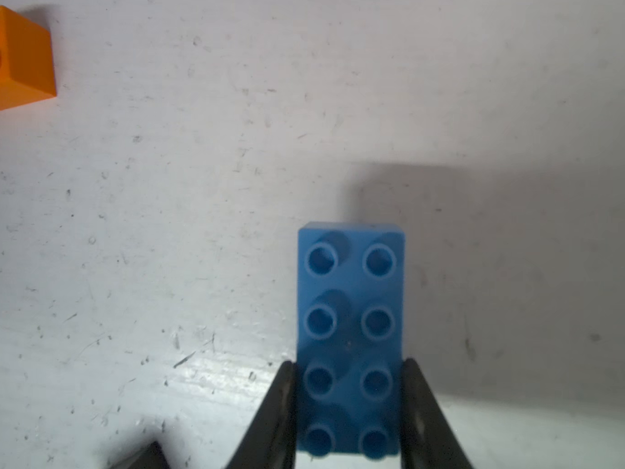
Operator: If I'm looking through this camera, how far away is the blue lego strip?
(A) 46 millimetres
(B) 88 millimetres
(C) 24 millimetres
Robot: (B) 88 millimetres
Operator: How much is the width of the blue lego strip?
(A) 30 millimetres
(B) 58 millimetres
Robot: (A) 30 millimetres
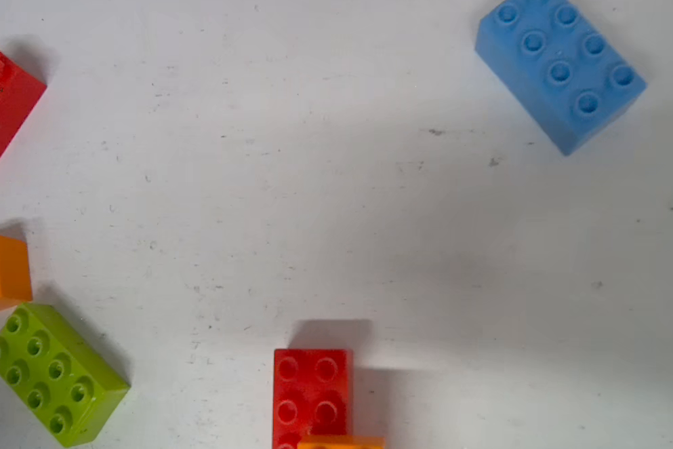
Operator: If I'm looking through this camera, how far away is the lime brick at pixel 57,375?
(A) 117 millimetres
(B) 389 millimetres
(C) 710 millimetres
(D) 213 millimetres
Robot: (D) 213 millimetres
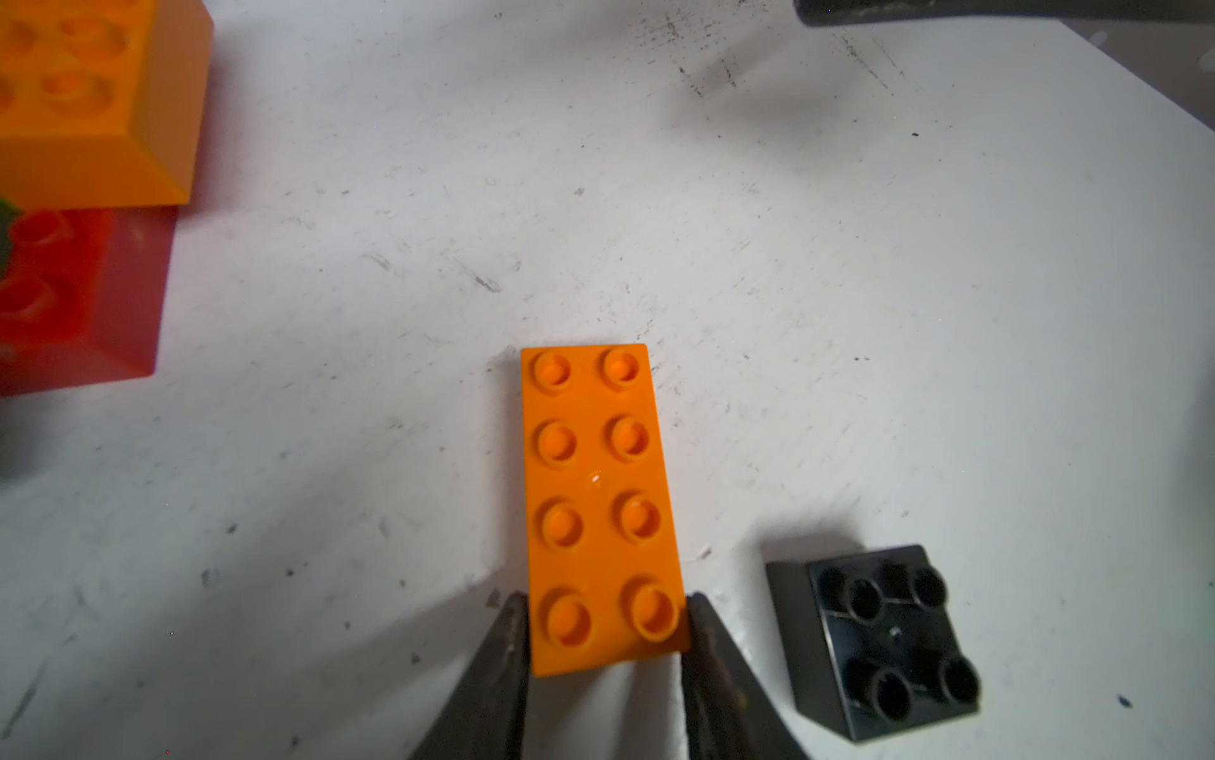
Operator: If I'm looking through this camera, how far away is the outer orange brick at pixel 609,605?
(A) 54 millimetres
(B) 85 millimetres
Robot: (B) 85 millimetres
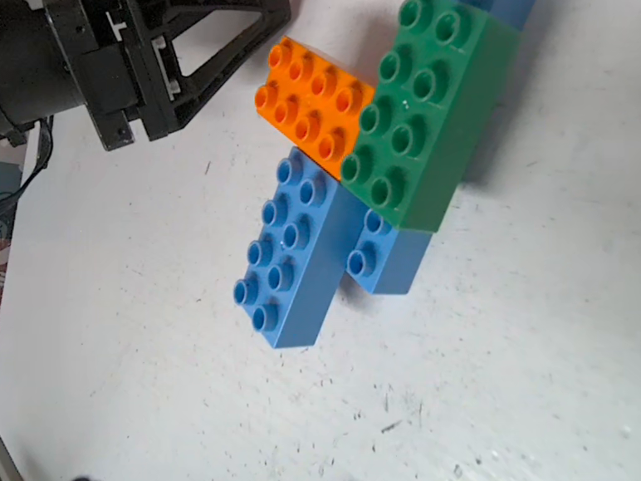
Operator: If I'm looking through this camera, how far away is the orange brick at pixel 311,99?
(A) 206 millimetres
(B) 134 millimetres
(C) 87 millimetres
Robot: (A) 206 millimetres
